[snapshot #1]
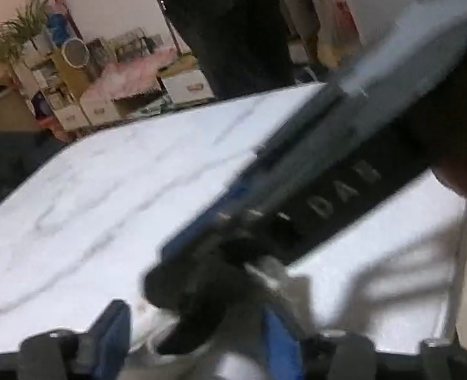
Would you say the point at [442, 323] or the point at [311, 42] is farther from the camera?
The point at [311, 42]

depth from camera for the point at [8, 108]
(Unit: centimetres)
391.0 cm

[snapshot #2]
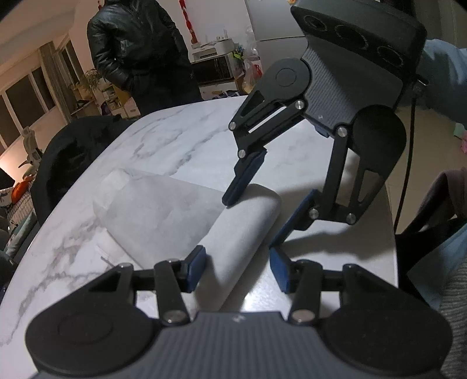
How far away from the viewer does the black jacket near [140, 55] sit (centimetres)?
87.8 cm

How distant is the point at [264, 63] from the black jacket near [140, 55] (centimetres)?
101.9 cm

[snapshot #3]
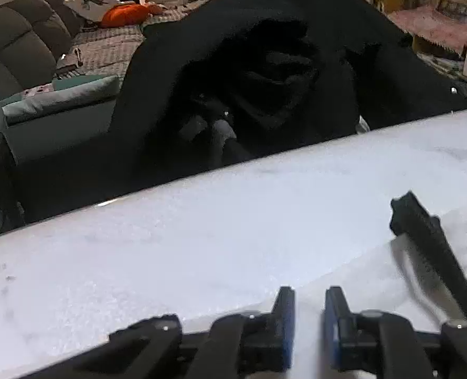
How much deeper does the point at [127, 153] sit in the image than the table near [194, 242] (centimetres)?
34.1 cm

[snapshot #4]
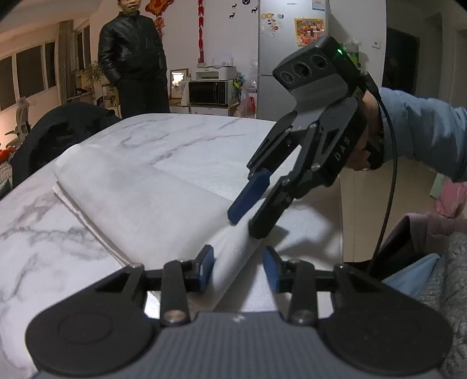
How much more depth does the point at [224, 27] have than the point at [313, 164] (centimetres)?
168.2 cm

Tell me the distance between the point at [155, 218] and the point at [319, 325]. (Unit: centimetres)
18.4 cm

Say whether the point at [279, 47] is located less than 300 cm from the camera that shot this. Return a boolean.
True

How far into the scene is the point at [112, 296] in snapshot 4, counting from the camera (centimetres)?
6.2 cm

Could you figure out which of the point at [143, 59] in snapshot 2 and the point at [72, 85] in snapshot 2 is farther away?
The point at [72, 85] in snapshot 2

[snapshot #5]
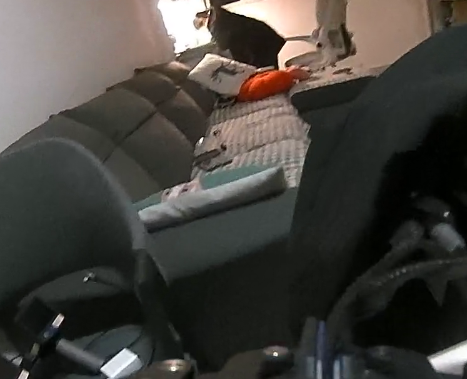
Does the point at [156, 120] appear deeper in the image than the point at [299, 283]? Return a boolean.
True

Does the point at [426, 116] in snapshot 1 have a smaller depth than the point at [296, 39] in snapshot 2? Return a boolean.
True

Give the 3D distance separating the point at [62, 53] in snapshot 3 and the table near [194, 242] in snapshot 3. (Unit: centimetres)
223.5 cm

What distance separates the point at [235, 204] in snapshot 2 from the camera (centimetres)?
18.5 cm

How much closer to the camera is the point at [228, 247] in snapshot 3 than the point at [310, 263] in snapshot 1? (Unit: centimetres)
4.5 cm

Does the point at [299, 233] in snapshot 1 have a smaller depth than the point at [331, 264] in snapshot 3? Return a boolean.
True

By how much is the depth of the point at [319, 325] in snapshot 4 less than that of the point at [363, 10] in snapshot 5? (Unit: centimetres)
408.2 cm

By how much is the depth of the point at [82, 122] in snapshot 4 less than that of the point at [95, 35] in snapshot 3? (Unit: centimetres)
176.2 cm

